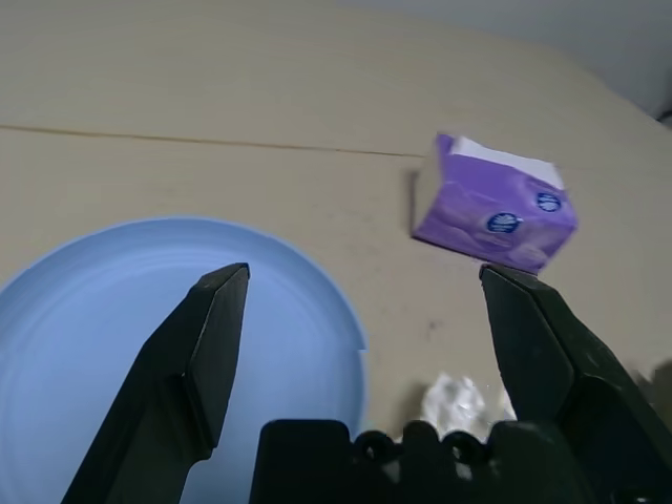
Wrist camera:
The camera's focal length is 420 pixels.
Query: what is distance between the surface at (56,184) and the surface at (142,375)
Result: 30.1 cm
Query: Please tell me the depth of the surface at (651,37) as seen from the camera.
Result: 126.4 cm
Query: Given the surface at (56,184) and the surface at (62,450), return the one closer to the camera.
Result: The surface at (62,450)
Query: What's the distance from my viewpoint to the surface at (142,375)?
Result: 7.6 cm
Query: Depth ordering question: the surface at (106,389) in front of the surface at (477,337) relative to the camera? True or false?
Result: True
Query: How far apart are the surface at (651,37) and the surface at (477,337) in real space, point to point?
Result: 148.6 cm
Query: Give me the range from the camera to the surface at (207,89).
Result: 47.6 cm
